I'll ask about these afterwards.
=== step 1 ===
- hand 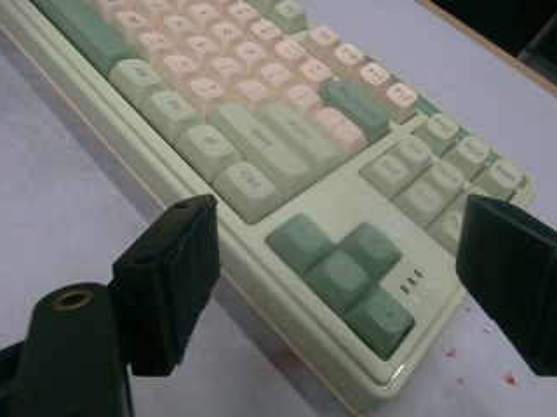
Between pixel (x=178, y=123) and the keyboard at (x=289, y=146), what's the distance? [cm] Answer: ~4.6cm
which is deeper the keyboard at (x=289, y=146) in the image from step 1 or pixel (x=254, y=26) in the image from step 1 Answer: pixel (x=254, y=26) in the image from step 1
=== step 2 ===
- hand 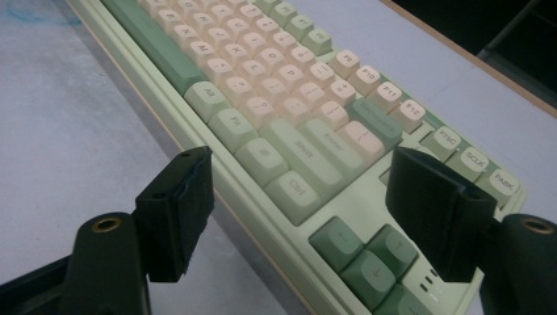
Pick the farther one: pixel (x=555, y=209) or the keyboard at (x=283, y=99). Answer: pixel (x=555, y=209)
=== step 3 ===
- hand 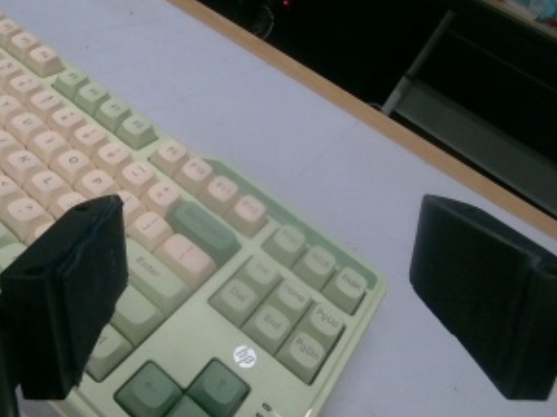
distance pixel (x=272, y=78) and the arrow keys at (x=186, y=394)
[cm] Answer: ~35.2cm
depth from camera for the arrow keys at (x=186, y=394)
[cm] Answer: ~15.7cm
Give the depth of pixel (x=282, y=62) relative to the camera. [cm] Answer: ~52.2cm
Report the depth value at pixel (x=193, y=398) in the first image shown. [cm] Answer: ~12.0cm
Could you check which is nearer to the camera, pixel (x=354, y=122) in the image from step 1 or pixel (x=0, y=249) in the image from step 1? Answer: pixel (x=0, y=249) in the image from step 1
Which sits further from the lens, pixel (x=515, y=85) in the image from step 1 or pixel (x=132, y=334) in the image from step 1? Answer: pixel (x=515, y=85) in the image from step 1
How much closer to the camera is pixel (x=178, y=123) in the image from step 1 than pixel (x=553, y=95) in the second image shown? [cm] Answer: 110.8cm
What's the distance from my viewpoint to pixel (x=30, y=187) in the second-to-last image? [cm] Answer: ~12.6cm
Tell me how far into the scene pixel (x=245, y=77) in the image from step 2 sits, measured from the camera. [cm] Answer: ~17.4cm
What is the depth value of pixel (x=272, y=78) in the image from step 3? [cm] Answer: ~44.0cm
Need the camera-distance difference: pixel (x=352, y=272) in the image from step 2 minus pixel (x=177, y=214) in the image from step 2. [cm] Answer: ~4.8cm
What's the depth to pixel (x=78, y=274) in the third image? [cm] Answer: ~7.1cm
